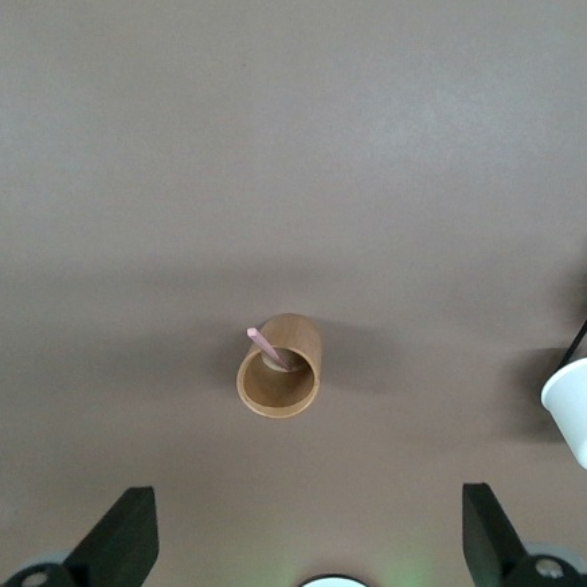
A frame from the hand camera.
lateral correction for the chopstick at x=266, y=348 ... Left.
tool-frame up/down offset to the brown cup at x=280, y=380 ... Down: 8.3 cm.
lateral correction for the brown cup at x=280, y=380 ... Left.
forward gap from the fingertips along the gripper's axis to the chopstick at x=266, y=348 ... 34.7 cm.
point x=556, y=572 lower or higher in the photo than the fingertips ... Lower.
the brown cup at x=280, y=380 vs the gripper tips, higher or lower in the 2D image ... Higher.
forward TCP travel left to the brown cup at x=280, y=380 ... 43.7 cm.
